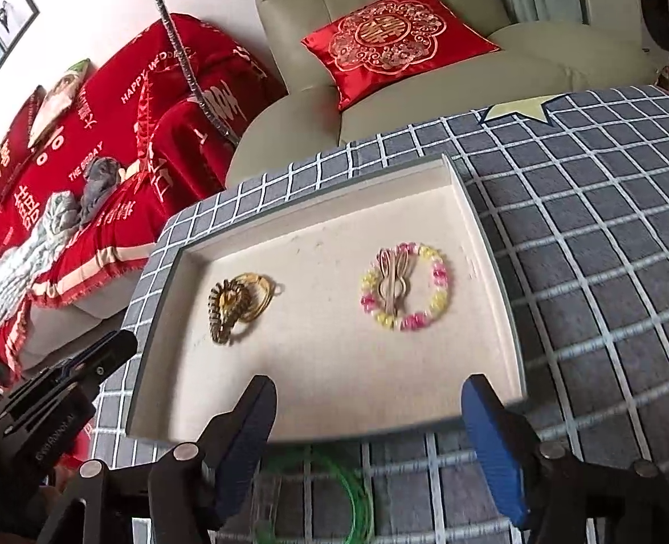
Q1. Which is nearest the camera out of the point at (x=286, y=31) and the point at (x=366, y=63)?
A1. the point at (x=366, y=63)

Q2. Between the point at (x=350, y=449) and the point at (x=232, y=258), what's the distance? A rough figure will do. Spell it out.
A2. twenty-four centimetres

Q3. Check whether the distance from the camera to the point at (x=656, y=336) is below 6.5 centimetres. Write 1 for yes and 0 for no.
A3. 0

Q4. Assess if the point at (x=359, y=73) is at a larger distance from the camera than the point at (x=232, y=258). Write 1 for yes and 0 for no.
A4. 1

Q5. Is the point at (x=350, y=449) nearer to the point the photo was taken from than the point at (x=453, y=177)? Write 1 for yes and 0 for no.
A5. 1

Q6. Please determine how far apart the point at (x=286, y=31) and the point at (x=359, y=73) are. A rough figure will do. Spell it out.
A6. forty-four centimetres

